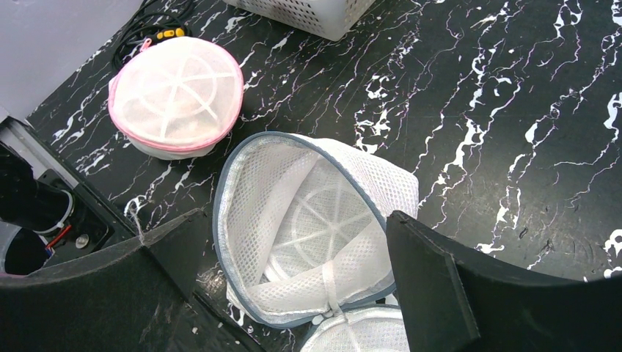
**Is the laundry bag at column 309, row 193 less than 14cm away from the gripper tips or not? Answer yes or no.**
no

